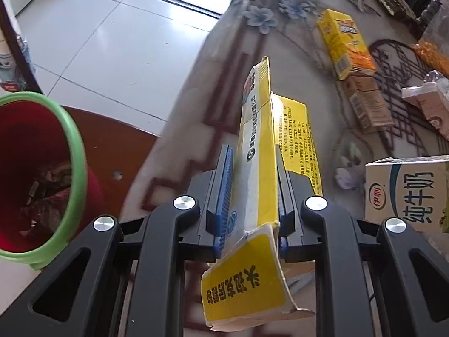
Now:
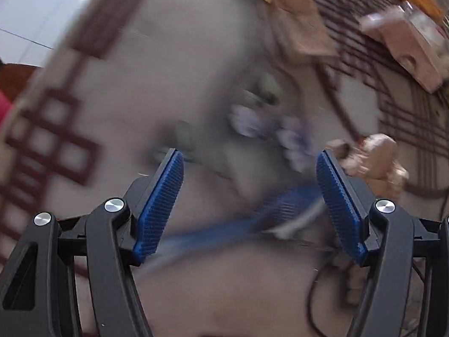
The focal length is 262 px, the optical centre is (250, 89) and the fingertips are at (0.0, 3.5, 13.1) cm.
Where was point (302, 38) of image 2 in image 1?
[372, 114]
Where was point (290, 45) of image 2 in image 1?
[365, 120]
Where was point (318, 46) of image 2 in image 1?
[382, 118]
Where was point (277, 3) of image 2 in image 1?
[351, 83]
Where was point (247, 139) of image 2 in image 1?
[346, 191]
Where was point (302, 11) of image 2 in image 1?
[369, 89]
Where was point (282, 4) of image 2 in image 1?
[355, 84]
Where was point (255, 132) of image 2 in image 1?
[350, 185]
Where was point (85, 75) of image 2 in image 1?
[222, 150]
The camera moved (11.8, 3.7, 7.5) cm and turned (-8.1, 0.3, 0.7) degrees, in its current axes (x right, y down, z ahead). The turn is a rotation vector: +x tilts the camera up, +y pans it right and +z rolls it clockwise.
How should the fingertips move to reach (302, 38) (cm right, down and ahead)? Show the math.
Same point in image 1: (372, 114)
Lens distortion: too large to triangulate
Depth ≈ 27.0 cm
Right of the camera ≈ 5.5 cm
Down from the camera ≈ -5.4 cm
Offset = (right, down, depth) − fingertips = (5.5, -5.4, 27.0) − (0.0, 3.5, 13.1) = (5.5, -8.9, 13.9) cm
Would closing now pinch that exact spot? no
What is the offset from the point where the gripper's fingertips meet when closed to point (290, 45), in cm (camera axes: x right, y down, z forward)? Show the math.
Same point in image 1: (365, 120)
Lens distortion: too large to triangulate
Depth ≈ 27.0 cm
Right of the camera = (x − centre x) × depth ÷ focal length = (290 − 250) × 27.0 ÷ 262 = 4.1 cm
Down from the camera = (y − centre y) × depth ÷ focal length = (45 − 89) × 27.0 ÷ 262 = -4.5 cm
Offset = (right, down, depth) − fingertips = (4.1, -4.5, 27.0) − (0.0, 3.5, 13.1) = (4.1, -8.0, 13.9) cm
Would closing now pinch that exact spot? no
